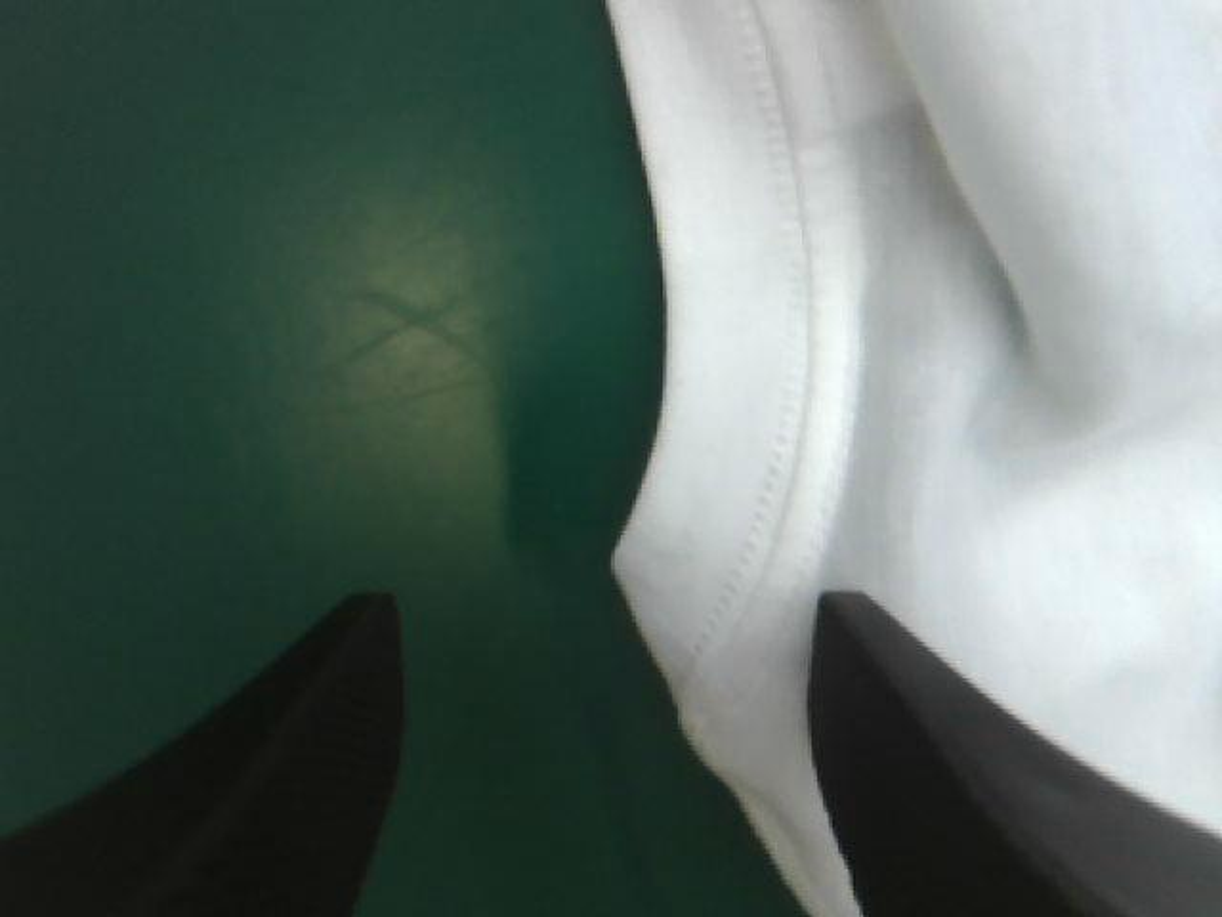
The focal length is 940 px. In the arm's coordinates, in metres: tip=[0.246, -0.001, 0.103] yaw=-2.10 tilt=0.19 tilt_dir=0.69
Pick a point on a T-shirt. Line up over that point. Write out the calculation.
T-shirt: at (940, 211)
Where the gripper would land: (632, 600)
Gap right in the image ≈ 0.039 m
Gap up in the image ≈ 0.054 m
Image right, in the arm's axes = (cos(yaw), sin(yaw)) = (cos(-2.10), sin(-2.10)) = (-0.505, -0.863)
Image up, in the arm's axes = (-sin(yaw), cos(yaw)) = (0.863, -0.505)
Move = gap right · image right + gap up · image up = 0.039 · (-0.505, -0.863) + 0.054 · (0.863, -0.505) = (0.027, -0.061) m
Target = tip + move = (0.246, -0.001) + (0.027, -0.061) = (0.273, -0.062) m
Distance to move = √(0.027² + (-0.061)²) = 0.067 m
Lined up to begin with (within 0.02 m)? 0.067 ≥ 0.02, so no
